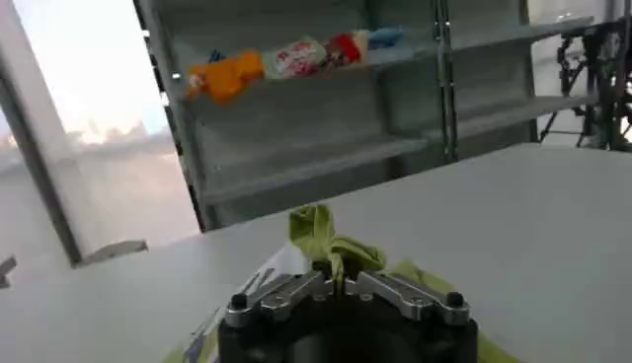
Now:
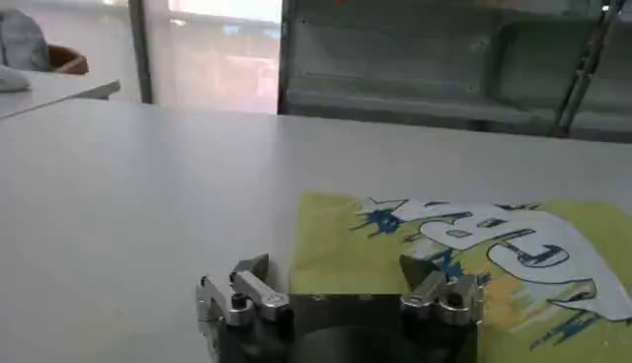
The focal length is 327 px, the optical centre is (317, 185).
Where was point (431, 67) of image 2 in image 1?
[331, 125]
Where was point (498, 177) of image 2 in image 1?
[380, 238]
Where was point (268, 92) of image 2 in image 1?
hidden
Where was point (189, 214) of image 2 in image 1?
out of view
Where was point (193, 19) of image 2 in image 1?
[100, 150]
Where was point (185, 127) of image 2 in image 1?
[83, 295]
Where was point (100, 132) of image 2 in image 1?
out of view
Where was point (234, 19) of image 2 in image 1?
[141, 140]
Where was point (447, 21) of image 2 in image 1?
[330, 84]
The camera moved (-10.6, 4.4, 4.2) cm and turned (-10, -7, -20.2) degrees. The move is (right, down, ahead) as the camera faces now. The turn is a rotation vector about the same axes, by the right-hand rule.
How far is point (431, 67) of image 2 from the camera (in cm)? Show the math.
In image 1: (331, 125)
Lens distortion: small
Corrected for the turn = (331, 125) rotated by (10, 7, 20.2) degrees = (404, 80)
Parallax in x = 404 - 431 = -27 px
Pixels from centre = 404 - 317 = 87 px
Depth = (focal length * move right - pixels from centre * move ahead) / parallax = (327 * (-10.6) - 87 * 4.2) / (-27) = (-3466.2 - 365.4) / (-27) = -3831.6 / (-27) = 141.9 cm
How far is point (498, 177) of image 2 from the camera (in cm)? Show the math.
In image 1: (380, 238)
Lens distortion: small
Corrected for the turn = (380, 238) rotated by (10, 7, 20.2) degrees = (408, 208)
Parallax in x = 408 - 498 = -90 px
Pixels from centre = 408 - 317 = 91 px
Depth = (focal length * move right - pixels from centre * move ahead) / parallax = (327 * (-10.6) - 91 * 4.2) / (-90) = (-3466.2 - 382.2) / (-90) = -3848.4 / (-90) = 42.8 cm
